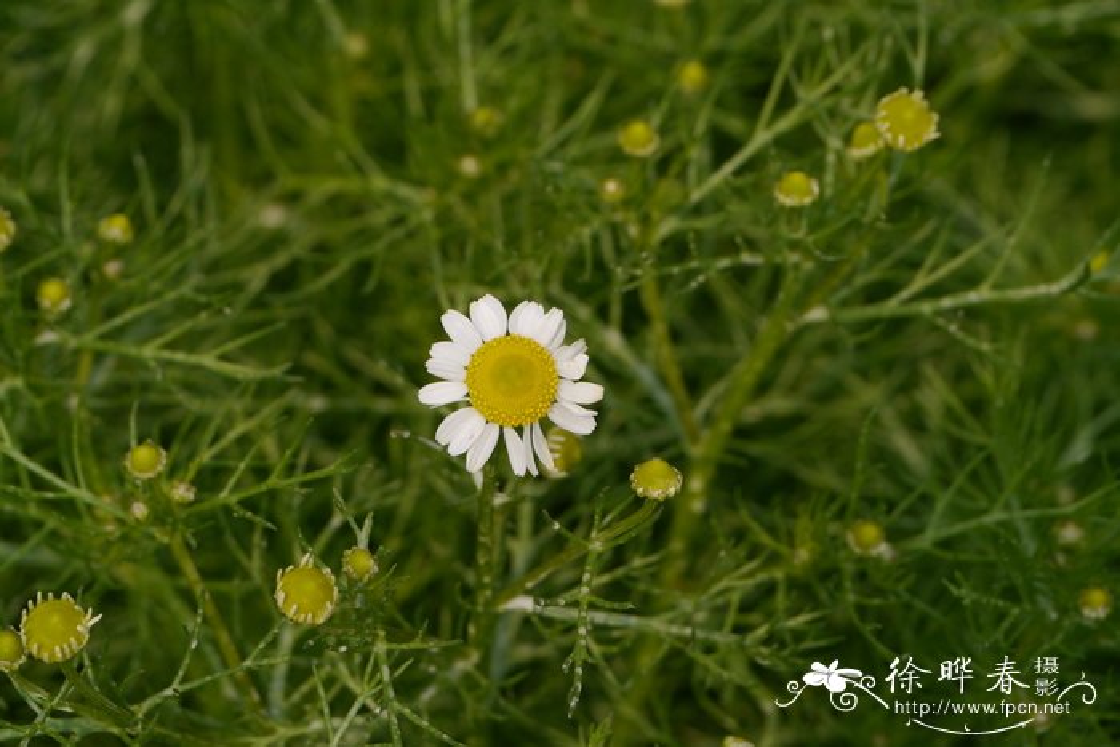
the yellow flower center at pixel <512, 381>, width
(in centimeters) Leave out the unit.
1.0
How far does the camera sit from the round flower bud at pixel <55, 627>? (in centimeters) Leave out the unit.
20.0
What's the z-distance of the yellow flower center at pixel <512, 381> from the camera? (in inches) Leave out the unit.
8.1
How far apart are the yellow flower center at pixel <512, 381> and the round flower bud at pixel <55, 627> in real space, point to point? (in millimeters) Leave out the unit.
55
